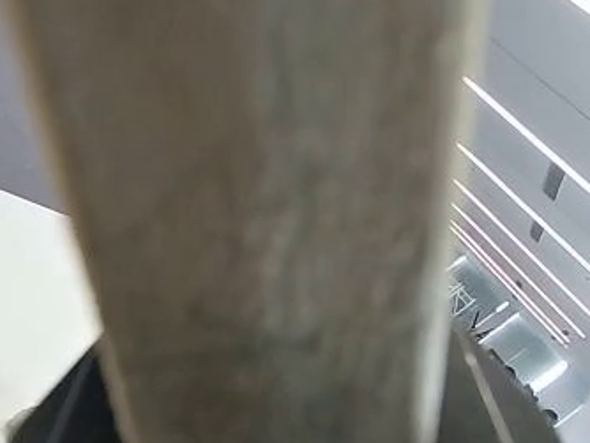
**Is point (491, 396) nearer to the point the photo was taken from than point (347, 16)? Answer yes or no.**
no

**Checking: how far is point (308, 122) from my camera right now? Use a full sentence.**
Point (308, 122) appears at a camera distance of 42 millimetres.

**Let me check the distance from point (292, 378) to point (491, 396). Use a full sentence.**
Going straight from point (292, 378) to point (491, 396) covers 26 millimetres.

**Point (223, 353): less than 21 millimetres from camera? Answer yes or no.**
no

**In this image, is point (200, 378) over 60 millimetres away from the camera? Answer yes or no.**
no

